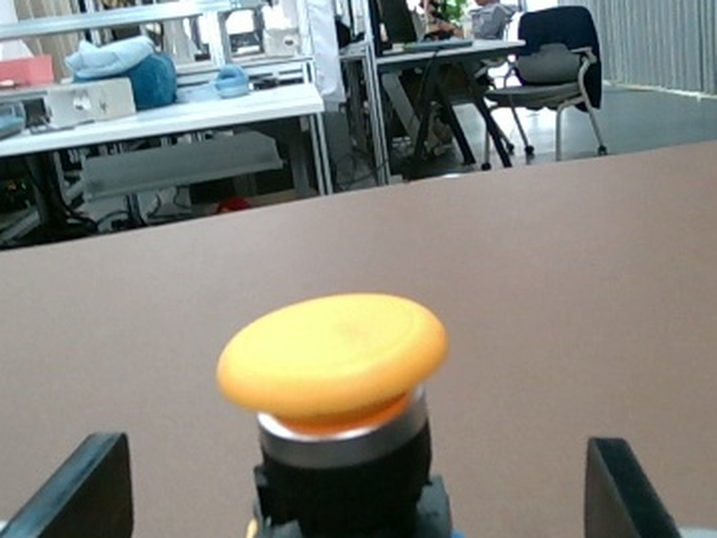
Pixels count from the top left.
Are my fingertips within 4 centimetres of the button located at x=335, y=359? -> No.
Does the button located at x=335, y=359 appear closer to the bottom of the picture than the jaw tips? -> No.
